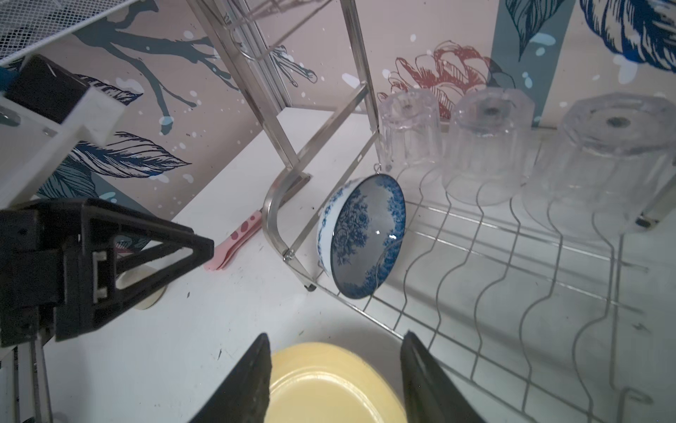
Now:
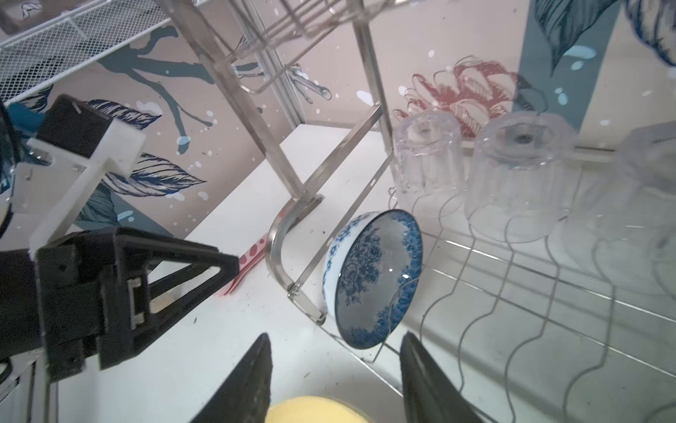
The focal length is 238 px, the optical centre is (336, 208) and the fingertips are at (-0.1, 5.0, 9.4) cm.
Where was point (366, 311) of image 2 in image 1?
[355, 270]
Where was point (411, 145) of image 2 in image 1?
[395, 118]
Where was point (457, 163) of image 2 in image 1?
[436, 137]
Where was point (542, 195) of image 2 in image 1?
[507, 160]
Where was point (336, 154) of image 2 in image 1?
[323, 131]
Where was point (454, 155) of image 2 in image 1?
[433, 130]
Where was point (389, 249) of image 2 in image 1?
[376, 215]
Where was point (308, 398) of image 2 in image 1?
[305, 345]
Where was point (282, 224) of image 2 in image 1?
[276, 193]
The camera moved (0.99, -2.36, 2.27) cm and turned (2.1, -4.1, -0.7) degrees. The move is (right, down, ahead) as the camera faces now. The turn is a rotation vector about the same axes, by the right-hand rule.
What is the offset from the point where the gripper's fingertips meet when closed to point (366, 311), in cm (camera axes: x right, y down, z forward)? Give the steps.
Same point in image 1: (355, 270)
Lens distortion: small
Without the rotation = (355, 270) rotated by (-2.1, 4.1, 0.7) degrees = (372, 280)
Disparity in y = 280 - 311 = -31 px
Pixels from centre = 280 - 208 = 72 px
Depth = (focal length * move down - pixels from centre * move ahead) / disparity = (238 * (-2.36) - 72 * 2.27) / (-31) = (-561.68 - 163.44) / (-31) = -725.12 / (-31) = 23.4 cm
Right of the camera: about 2.9 cm
Down from the camera: about 9.5 cm
From the fingertips = (right, down, depth) - fingertips = (2.9, 9.5, 23.4) - (-0.1, 5.0, 9.4) = (3.0, 4.5, 14.0) cm
Between the fingers? no
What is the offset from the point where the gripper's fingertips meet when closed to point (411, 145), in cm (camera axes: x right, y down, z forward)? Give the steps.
Same point in image 1: (395, 118)
Lens distortion: small, but non-square pixels can throw off triangulation
Depth: about 24.9 cm
Right of the camera: about 7.9 cm
Down from the camera: about -6.2 cm
From the fingertips = (right, down, depth) - fingertips = (7.9, -6.2, 24.9) - (-0.1, 5.0, 9.4) = (8.0, -11.2, 15.5) cm
Between the fingers? no
